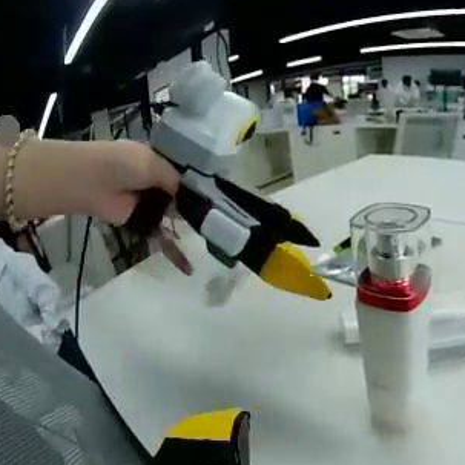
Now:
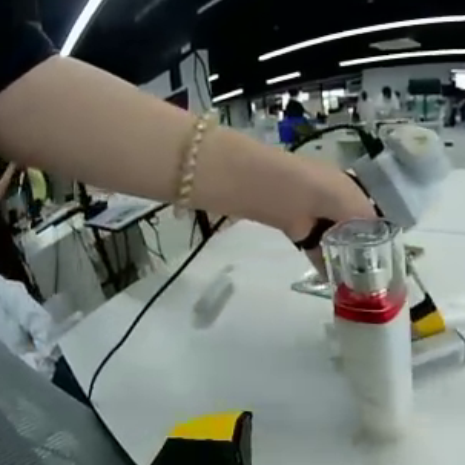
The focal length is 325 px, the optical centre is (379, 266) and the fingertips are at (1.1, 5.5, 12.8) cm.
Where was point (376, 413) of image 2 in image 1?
[388, 403]
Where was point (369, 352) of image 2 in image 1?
[387, 340]
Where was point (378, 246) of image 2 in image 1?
[405, 233]
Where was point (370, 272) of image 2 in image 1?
[396, 259]
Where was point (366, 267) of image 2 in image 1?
[392, 254]
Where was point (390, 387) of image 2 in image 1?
[405, 377]
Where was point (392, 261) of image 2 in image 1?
[417, 249]
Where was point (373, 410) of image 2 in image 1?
[386, 400]
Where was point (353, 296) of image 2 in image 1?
[378, 283]
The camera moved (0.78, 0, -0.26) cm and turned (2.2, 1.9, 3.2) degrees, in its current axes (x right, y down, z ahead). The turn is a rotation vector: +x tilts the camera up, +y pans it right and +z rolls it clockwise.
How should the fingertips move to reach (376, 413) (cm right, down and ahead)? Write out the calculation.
Same point in image 1: (388, 403)
Lens distortion: too large to triangulate
Depth by eye ≈ 21.4 cm
Right of the camera ≈ -0.2 cm
Down from the camera ≈ 10.5 cm
Offset = (right, down, depth) - fingertips = (-0.2, 10.5, 21.4) - (1.1, 5.5, 12.8) = (-1.3, 5.0, 8.6) cm
Between the fingers? no
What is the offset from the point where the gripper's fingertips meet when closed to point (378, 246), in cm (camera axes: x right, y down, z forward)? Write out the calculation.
Same point in image 1: (405, 233)
Lens distortion: small
Corrected for the turn = (405, 233) rotated by (-2.2, -1.9, -3.2) degrees = (393, 245)
Parallax in x = 393 - 378 = 15 px
Pixels from centre = 393 - 379 = 14 px
Depth = (focal length * move right - pixels from centre * move ahead) / parallax = (325 * 0.78 - 14 * (-0.26)) / 15 = (253.5 - (-3.64)) / 15 = 257.14 / 15 = 17.1 cm
Right of the camera = (x - centre x) * depth / focal length = (378 - 379) * 17.1 / 325 = -0.1 cm
Down from the camera = (y - centre y) * depth / focal length = (246 - 266) * 17.1 / 325 = -1.1 cm
Offset = (right, down, depth) - fingertips = (-0.1, -1.1, 17.1) - (1.1, 5.5, 12.8) = (-1.2, -6.6, 4.3) cm
Between the fingers? no
